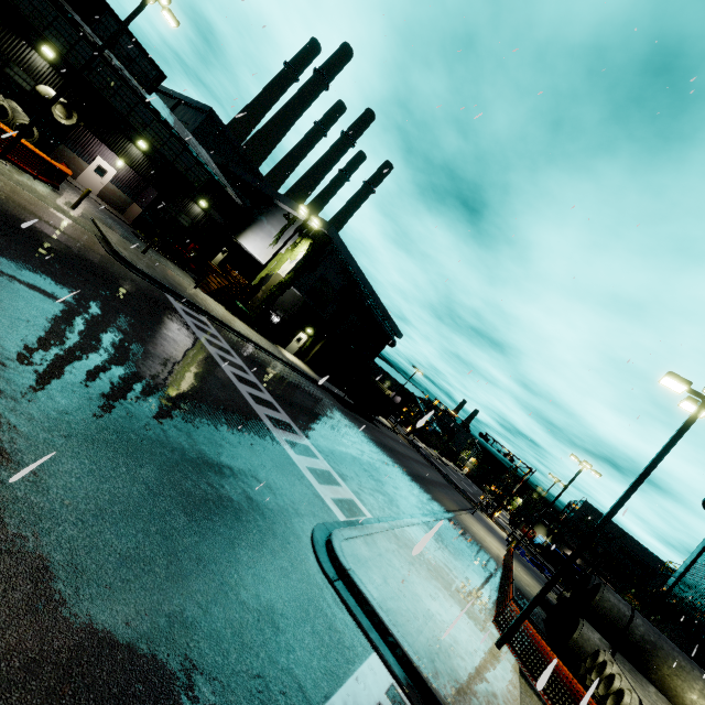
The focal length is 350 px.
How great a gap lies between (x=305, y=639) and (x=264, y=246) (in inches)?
1207

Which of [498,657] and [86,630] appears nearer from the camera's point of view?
[86,630]

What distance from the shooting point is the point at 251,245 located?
3256 centimetres

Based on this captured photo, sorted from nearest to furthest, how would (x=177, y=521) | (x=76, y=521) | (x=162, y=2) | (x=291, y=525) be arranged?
(x=76, y=521)
(x=177, y=521)
(x=291, y=525)
(x=162, y=2)

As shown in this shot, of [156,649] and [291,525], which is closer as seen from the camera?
[156,649]

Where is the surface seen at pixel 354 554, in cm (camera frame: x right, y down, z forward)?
(4, 491, 857)

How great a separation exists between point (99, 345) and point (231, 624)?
22.8ft

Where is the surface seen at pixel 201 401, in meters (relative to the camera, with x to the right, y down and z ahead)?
(-4.35, 1.41, 10.13)

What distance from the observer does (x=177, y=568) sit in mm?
4855

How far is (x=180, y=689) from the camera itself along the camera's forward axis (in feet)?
12.0

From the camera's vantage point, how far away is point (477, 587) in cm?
1437

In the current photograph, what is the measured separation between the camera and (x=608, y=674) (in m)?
11.5

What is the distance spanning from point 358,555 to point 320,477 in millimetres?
3822

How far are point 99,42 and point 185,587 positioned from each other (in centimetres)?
3240

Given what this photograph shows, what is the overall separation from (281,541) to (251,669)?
2840 millimetres

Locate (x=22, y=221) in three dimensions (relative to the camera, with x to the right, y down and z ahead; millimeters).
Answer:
(-10778, -4264, 11516)

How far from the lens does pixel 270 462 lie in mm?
10195

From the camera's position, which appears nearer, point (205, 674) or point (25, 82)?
point (205, 674)

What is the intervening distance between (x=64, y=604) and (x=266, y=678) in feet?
8.49

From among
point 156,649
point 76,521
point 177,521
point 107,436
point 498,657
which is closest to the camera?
point 156,649

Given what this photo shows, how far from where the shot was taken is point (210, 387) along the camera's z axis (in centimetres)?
1170

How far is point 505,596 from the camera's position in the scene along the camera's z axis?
13.5 m

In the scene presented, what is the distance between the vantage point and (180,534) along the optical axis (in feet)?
17.7
